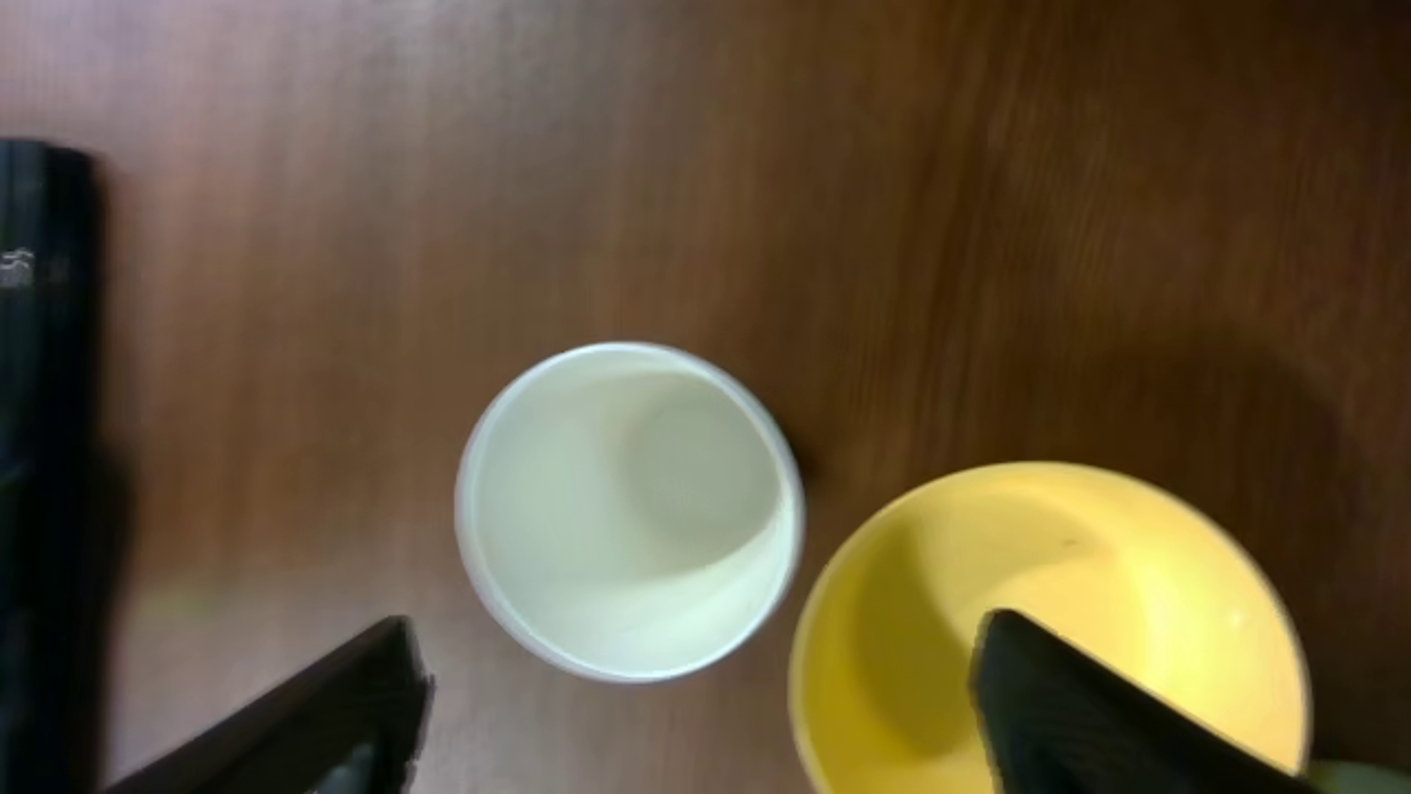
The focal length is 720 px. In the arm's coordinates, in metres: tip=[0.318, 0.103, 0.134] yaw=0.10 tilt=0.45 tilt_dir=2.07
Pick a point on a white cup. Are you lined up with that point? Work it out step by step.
White cup: pixel (629, 492)
Where the gripper would land: (783, 486)
Error right in the picture ~ -0.053 m
Error up in the picture ~ -0.005 m
Picture right, in the arm's axes = (cos(yaw), sin(yaw)) = (cos(0.10), sin(0.10)) = (0.995, 0.100)
Picture up, in the arm's axes = (-sin(yaw), cos(yaw)) = (-0.100, 0.995)
Move = error right * picture right + error up * picture up = -0.053 * (0.995, 0.100) + (-0.005) * (-0.100, 0.995) = (-0.052, -0.010) m
Goal = tip + move = (0.318, 0.103) + (-0.052, -0.010) = (0.266, 0.093) m
Length of the move = sqrt((-0.052)**2 + (-0.010)**2) = 0.053 m
Lined up (within 0.02 m)? 0.053 >= 0.02, so no
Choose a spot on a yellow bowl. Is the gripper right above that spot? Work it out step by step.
Yellow bowl: pixel (1061, 541)
Where the gripper would land: (783, 486)
Error right in the picture ~ 0.085 m
Error up in the picture ~ -0.013 m
Picture right, in the arm's axes = (cos(yaw), sin(yaw)) = (cos(0.10), sin(0.10)) = (0.995, 0.100)
Picture up, in the arm's axes = (-sin(yaw), cos(yaw)) = (-0.100, 0.995)
Move = error right * picture right + error up * picture up = 0.085 * (0.995, 0.100) + (-0.013) * (-0.100, 0.995) = (0.086, -0.004) m
Goal = tip + move = (0.318, 0.103) + (0.086, -0.004) = (0.404, 0.099) m
Length of the move = sqrt(0.086**2 + (-0.004)**2) = 0.086 m
Lined up (within 0.02 m)? 0.086 >= 0.02, so no
